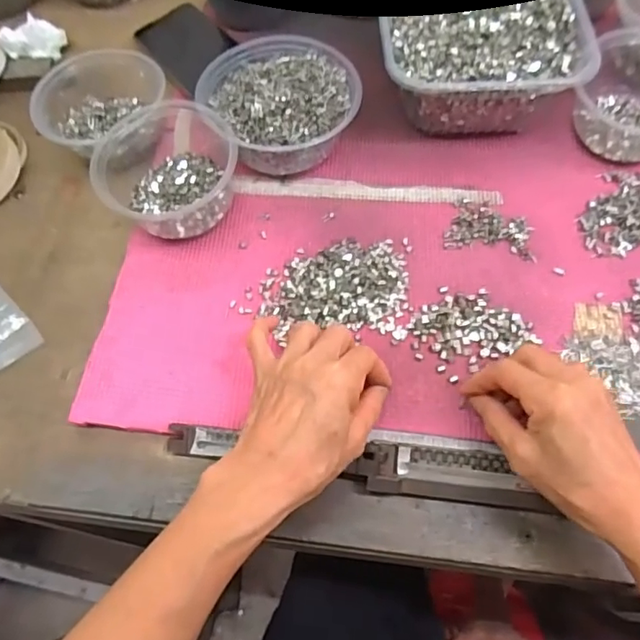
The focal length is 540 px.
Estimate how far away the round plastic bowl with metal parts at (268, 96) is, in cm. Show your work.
Endpoints: (194, 98), (361, 98)
Real size ≈ 15.0 cm
Apparent size = 361 - 194 = 167 px
Distance = focal length * real size / apparent size = 540 * 15.0 / 167 = 48.5 cm
